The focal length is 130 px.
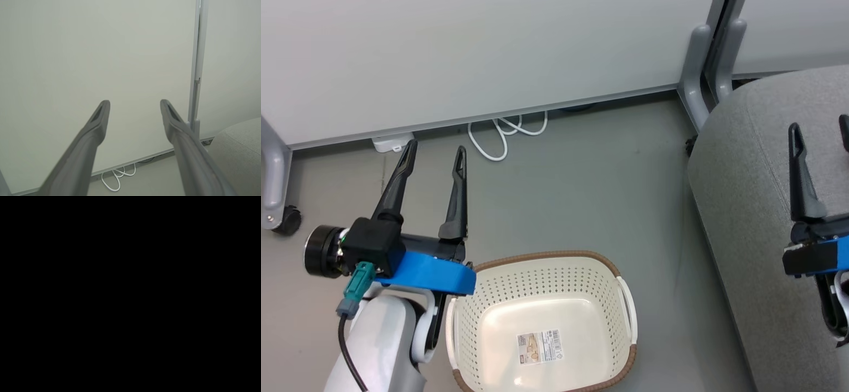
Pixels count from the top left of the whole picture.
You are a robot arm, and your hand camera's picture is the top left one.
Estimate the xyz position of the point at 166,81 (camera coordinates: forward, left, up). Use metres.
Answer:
(0.675, -0.187, 0.084)

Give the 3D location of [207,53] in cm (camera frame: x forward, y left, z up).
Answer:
(69.8, -43.1, 24.7)

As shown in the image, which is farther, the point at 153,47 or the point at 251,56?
the point at 251,56

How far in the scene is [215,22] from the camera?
65.5cm

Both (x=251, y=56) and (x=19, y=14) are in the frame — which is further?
(x=251, y=56)

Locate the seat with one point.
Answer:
[253, 147]

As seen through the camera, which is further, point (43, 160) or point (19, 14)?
point (43, 160)

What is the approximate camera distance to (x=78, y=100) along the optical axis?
0.576 m

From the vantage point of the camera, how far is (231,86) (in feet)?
2.680

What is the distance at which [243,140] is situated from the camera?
0.436 meters

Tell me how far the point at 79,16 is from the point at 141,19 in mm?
249

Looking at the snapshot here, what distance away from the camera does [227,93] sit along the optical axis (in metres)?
0.827

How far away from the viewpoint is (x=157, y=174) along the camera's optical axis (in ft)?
2.423

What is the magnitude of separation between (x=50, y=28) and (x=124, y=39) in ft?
0.901

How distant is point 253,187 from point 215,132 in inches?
22.95

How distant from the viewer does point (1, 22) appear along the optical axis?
43.6 centimetres

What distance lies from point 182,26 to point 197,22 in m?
0.088

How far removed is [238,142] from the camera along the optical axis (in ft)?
1.451
